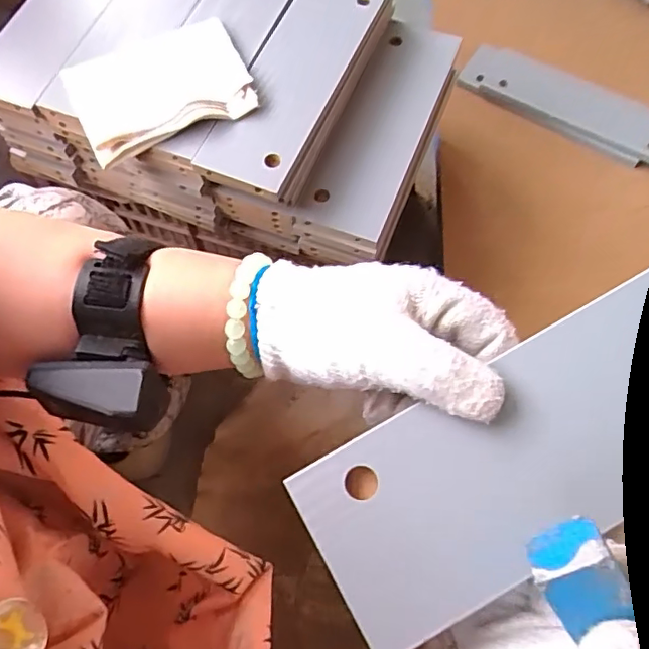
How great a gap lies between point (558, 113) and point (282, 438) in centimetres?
58.3

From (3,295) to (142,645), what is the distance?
30.7 centimetres

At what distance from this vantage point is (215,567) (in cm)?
36.9

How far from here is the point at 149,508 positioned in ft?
1.166

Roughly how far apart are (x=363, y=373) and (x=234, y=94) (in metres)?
0.358

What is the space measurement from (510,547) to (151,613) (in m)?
0.330

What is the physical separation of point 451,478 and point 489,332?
0.071 meters

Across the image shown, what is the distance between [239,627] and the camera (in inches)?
14.39

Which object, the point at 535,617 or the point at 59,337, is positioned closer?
the point at 535,617

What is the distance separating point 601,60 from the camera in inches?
39.97

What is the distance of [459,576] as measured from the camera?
0.228m

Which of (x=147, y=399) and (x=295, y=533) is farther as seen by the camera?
(x=295, y=533)

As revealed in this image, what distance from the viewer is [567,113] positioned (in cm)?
79.5

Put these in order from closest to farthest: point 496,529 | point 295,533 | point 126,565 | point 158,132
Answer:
point 496,529
point 126,565
point 158,132
point 295,533

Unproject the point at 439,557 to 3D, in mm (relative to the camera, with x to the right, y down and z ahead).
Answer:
(47, 96, 232)

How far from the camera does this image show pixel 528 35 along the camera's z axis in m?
1.034

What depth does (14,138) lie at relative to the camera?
1.921 feet

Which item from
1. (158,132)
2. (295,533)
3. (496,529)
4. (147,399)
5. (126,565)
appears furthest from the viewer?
(295,533)

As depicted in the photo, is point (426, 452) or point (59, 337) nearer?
point (426, 452)

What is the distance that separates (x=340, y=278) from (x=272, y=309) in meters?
0.036

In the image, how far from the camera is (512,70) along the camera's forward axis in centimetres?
80.9

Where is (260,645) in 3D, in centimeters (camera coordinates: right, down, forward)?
(-4.1, 20.5, 35.6)

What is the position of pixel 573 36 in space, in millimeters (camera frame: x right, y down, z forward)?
(427, -494, 1001)
